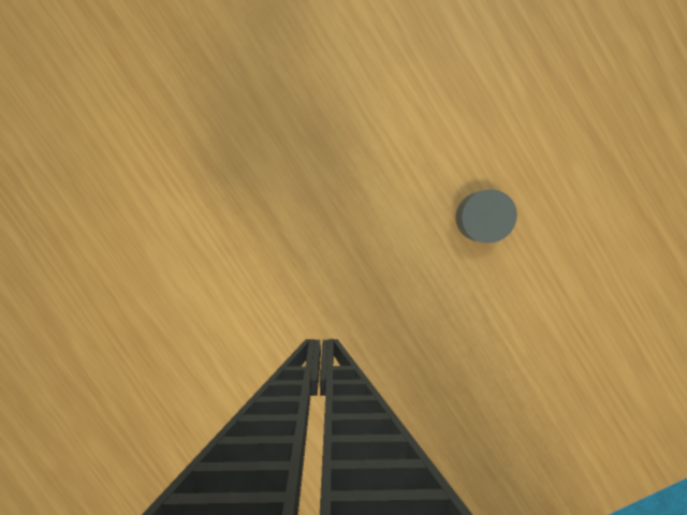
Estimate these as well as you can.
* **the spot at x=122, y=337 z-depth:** 26 centimeters.
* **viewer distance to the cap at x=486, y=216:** 21 centimeters.
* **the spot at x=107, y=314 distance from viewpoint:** 26 centimeters.
